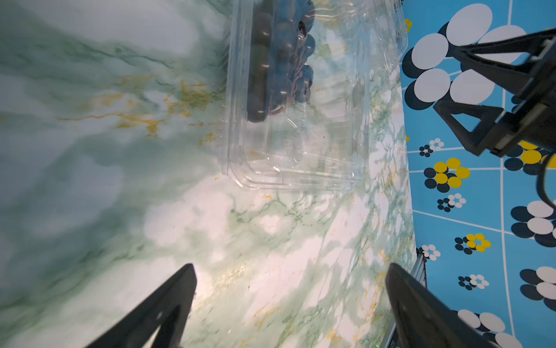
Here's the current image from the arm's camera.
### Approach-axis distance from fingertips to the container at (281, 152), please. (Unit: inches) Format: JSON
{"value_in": 4.7}

